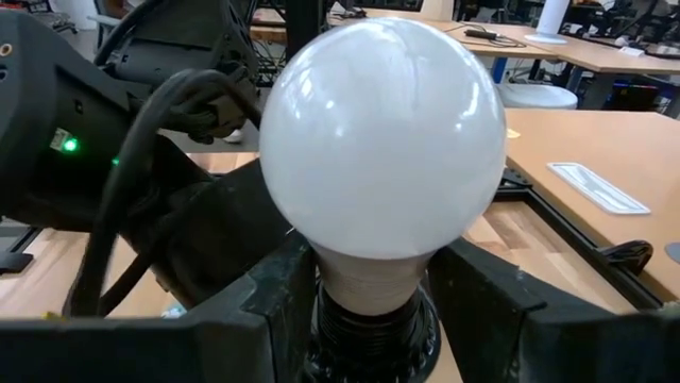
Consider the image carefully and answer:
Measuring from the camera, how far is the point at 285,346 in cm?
6.7

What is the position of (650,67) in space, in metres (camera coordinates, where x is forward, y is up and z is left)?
(1.780, 0.639, -1.625)

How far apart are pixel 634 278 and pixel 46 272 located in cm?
68.2

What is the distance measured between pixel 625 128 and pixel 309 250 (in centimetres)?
115.8

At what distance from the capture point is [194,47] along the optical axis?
6.71 inches

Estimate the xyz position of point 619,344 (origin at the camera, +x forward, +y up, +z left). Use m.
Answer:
(0.042, -0.019, -0.035)

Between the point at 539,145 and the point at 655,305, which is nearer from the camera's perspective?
the point at 655,305

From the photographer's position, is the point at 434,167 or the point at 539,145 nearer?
the point at 434,167

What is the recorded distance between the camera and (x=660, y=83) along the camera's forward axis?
2.15 metres

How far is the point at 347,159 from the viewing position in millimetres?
62

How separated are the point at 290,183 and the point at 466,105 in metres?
0.04

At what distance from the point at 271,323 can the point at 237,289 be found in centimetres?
1.2

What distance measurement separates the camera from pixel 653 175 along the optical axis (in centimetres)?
69.3

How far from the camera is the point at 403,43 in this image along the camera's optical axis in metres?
0.06

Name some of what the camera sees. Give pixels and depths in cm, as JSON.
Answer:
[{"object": "lightbulb", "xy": [384, 138], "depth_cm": 6.1}]

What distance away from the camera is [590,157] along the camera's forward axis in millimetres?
740

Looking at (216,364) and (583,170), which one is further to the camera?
(583,170)

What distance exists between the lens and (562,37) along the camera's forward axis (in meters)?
2.35
